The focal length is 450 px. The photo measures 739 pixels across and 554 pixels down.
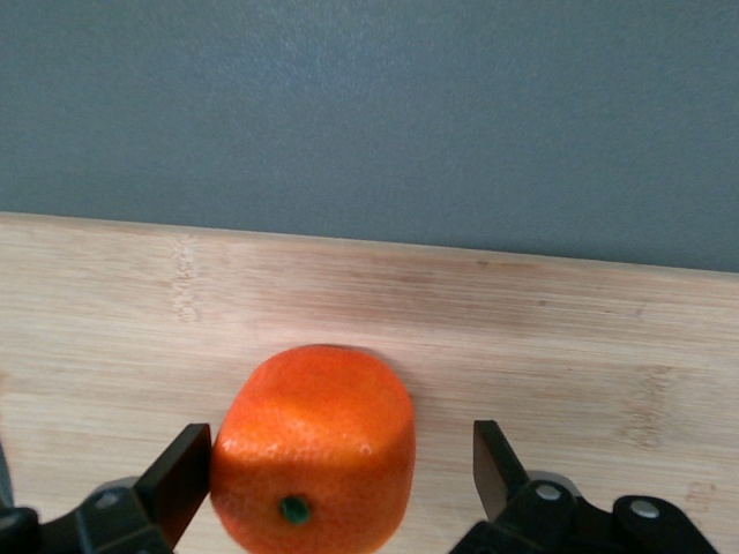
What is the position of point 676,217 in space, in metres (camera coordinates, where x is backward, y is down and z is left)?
(-0.167, -0.024, -0.114)

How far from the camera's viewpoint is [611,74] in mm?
155

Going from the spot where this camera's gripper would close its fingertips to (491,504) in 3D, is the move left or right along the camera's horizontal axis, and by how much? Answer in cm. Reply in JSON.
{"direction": "right", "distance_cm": 4.4}

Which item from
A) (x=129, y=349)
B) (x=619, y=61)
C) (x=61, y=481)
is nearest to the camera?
(x=619, y=61)

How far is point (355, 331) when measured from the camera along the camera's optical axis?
17.1cm

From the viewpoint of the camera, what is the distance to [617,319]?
16.4 cm

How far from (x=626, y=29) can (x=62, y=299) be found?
0.230m

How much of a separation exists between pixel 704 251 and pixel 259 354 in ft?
0.580

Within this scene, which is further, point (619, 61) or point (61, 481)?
point (61, 481)

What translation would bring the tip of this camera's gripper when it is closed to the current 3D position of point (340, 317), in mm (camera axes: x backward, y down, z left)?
(-6, -49, 2)

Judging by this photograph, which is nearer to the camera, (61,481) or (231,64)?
(231,64)

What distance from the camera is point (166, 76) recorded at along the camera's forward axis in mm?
163

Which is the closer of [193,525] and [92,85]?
[92,85]

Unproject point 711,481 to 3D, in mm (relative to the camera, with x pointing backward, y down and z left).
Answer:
(-181, 82, -138)

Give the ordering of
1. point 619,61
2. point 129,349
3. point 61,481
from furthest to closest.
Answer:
point 61,481 > point 129,349 > point 619,61

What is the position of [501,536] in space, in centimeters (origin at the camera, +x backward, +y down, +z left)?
(-8.4, 4.8, -2.4)

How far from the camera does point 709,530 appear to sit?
18.8cm

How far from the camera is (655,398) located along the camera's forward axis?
0.172 meters

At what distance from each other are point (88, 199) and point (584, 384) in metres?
0.208

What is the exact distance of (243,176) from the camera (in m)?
0.171

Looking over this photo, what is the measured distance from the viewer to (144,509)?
0.107 m

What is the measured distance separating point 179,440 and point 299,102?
12.1 cm

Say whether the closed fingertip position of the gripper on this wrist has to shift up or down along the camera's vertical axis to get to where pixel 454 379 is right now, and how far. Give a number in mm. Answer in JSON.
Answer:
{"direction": "up", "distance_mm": 24}

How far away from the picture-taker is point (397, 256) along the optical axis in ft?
0.535

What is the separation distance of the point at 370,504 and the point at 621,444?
0.110m

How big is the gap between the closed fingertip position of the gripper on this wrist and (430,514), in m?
0.059

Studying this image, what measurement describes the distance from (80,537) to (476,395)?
131mm
